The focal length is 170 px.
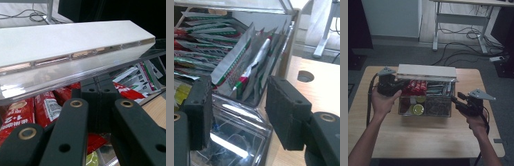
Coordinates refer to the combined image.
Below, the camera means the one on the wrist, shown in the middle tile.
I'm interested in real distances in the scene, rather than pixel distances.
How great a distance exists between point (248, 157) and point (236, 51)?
149mm

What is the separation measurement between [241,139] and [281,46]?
154mm

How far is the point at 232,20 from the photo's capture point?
17.8 centimetres

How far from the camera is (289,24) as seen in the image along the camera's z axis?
0.505 ft

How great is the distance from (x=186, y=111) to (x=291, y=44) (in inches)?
4.65

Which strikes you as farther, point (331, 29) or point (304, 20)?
point (331, 29)

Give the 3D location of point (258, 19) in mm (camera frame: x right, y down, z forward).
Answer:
(1, -66, 173)

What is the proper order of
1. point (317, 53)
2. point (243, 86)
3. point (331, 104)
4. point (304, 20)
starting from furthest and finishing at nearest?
point (317, 53) > point (331, 104) > point (304, 20) > point (243, 86)

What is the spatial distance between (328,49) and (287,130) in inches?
74.47

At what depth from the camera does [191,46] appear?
0.616ft

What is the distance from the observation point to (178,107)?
27.0 cm

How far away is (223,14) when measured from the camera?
17.9 centimetres

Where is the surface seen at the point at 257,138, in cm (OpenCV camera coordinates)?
(0.0, 7.3, 22.7)

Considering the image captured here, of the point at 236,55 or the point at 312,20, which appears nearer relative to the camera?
the point at 236,55

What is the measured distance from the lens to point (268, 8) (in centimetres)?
14.8

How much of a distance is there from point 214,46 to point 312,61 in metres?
0.409

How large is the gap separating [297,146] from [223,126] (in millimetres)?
195

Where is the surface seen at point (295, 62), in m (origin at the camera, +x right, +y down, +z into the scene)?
(0.043, -0.023, 0.204)

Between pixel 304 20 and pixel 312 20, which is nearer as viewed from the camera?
pixel 304 20

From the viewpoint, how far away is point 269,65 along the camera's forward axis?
152 millimetres

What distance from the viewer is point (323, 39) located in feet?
6.069

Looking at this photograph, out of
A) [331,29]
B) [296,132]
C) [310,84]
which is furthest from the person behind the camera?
[331,29]

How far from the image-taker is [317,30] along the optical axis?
6.930 feet
